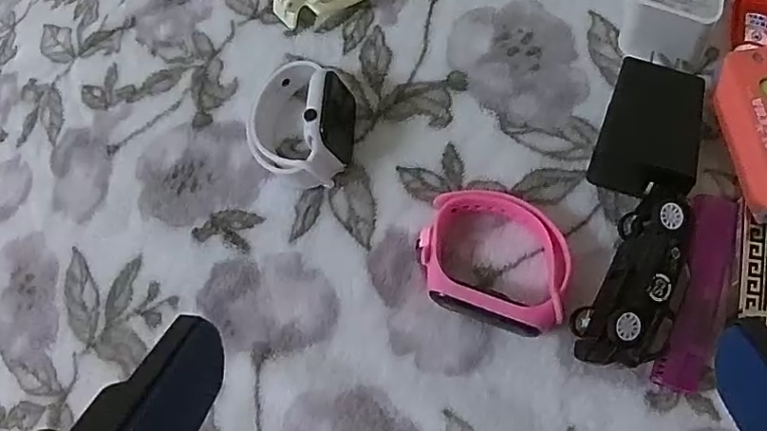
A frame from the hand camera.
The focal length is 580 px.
Does the pink watch come in narrower than 100 mm? (Y/N)
=> Y
Which direction, right or left, would a robot push the pink watch to get it to the black toy car?
=> right
